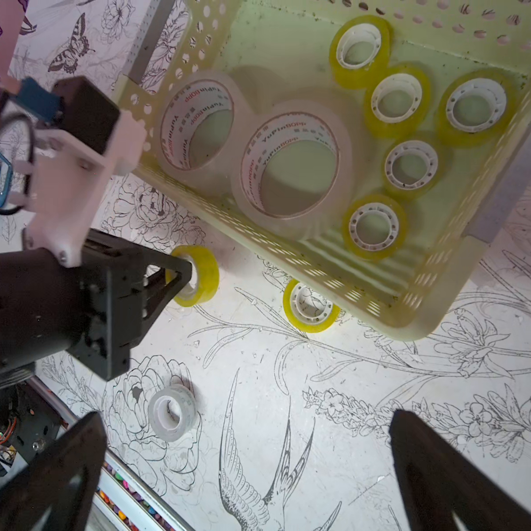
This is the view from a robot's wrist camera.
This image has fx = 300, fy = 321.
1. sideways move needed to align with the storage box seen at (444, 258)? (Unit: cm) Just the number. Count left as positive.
-11.3
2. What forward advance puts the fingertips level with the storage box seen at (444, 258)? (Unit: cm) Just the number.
9.5
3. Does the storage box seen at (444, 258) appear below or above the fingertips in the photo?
above
